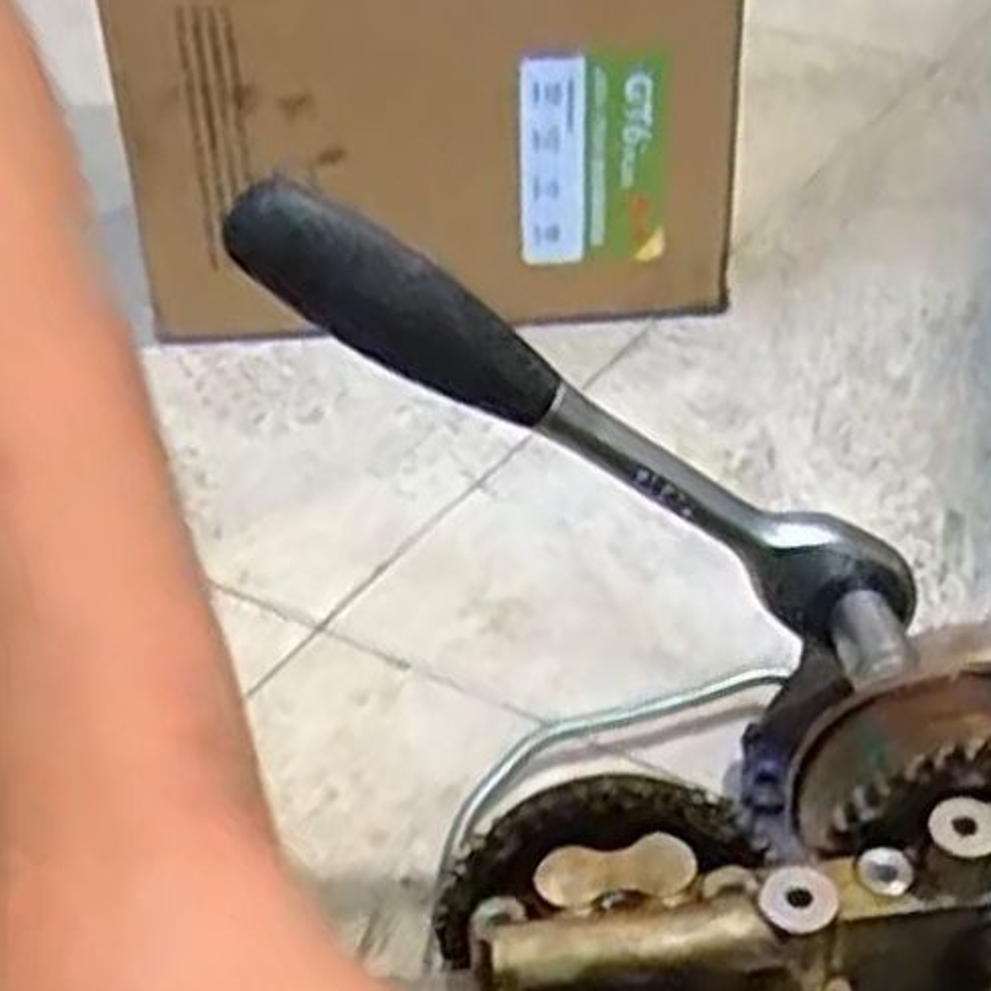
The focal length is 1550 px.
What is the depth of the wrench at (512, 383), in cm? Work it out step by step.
Edges: (237, 195), (905, 645)
True size across the line of sight ≈ 23.8 cm
Size in pixels = sqrt((905 - 237)^2 + (645 - 195)^2) = 805 px
Distance from the camera = focal length * true size / size in pixels = 1550 * 23.8 / 805 = 45.8 cm
